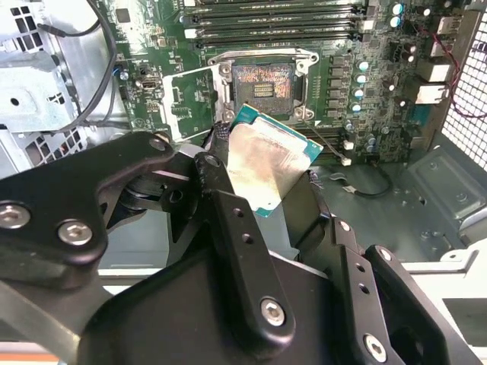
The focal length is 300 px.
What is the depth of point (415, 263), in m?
0.221
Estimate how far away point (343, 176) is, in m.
0.328
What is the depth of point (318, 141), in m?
0.325
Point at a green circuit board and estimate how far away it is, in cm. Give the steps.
Location: (183, 81)
Edges: (119, 81), (405, 81)
Apparent size = 405 − 119 = 286 px
Actual size ≈ 27.8 cm
Depth = focal length × actual size ÷ apparent size = 300 × 27.8 ÷ 286 = 29.2 cm
